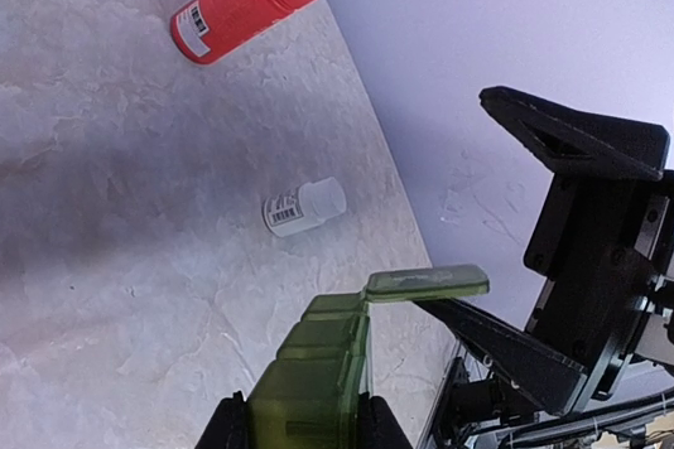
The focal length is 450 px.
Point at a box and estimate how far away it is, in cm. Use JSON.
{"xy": [313, 391], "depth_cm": 8.2}
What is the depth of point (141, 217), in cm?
24.7
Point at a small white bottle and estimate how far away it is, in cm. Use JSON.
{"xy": [304, 206], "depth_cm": 33.2}
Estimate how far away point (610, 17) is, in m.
0.56
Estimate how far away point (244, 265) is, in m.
0.31
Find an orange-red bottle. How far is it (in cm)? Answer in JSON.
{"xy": [244, 3], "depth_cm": 29.3}
